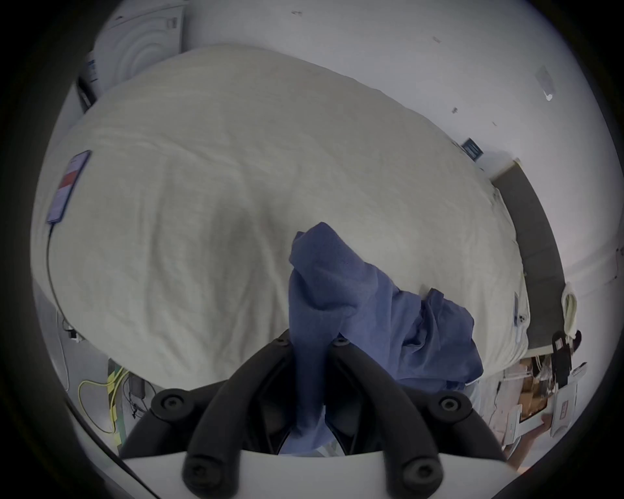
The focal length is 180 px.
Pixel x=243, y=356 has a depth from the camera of 17.2 cm.
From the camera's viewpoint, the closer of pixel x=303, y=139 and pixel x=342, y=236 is pixel x=342, y=236.
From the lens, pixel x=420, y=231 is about 32.7 cm away.
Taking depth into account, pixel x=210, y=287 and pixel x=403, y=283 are 27.7 cm apart.
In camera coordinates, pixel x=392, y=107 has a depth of 59.4 cm.
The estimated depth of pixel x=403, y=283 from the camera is 27.2 cm.
